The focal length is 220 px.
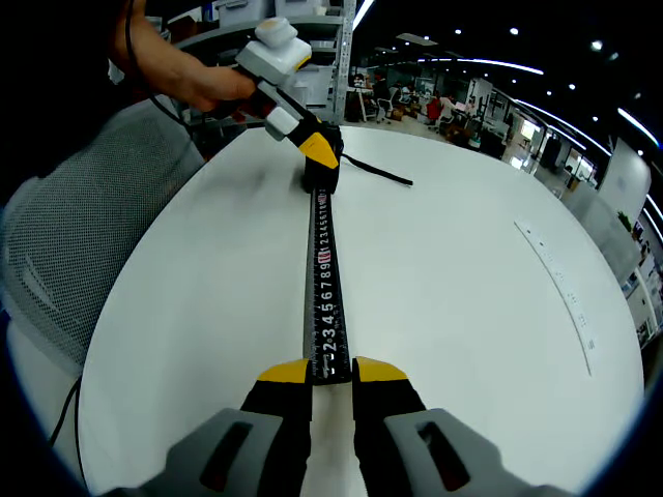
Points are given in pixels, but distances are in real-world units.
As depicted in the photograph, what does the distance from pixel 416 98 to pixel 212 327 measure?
5865mm

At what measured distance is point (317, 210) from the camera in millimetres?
237

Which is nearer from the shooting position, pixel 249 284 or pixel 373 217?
pixel 249 284

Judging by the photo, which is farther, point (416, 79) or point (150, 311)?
point (416, 79)

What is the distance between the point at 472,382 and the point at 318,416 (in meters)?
0.119

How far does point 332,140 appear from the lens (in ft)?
0.814

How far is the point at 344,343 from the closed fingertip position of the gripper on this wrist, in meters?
0.008

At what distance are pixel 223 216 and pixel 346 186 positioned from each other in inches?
6.81

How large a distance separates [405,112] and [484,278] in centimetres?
569.0

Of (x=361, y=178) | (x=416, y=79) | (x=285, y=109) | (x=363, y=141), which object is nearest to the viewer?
(x=285, y=109)

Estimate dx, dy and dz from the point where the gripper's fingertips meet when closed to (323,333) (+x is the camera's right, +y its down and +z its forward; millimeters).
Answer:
(-11, -12, 6)

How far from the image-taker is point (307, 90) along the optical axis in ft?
3.063

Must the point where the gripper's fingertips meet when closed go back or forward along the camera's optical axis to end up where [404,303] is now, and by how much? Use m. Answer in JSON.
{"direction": "forward", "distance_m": 0.050}

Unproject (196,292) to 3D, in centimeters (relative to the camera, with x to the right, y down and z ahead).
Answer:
(-12.3, 3.4, 16.4)

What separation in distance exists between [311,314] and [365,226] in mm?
129

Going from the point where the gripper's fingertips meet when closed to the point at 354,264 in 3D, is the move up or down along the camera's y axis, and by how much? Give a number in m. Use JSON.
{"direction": "up", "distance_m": 0.053}

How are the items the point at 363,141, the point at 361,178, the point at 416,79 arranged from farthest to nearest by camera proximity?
the point at 416,79 → the point at 363,141 → the point at 361,178

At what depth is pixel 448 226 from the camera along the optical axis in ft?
0.852

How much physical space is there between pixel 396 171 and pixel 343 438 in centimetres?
38.6

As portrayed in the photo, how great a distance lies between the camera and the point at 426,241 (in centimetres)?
23.2

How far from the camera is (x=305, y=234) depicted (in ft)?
0.738

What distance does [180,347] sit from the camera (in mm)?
128

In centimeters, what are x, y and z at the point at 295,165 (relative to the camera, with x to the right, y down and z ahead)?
(-6.8, -15.3, 34.8)

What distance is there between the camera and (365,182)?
1.037 ft

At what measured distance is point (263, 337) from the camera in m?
0.146

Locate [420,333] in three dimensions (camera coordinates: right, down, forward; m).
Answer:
(0.067, 0.063, 0.156)

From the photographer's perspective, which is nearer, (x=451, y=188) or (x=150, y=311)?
(x=150, y=311)
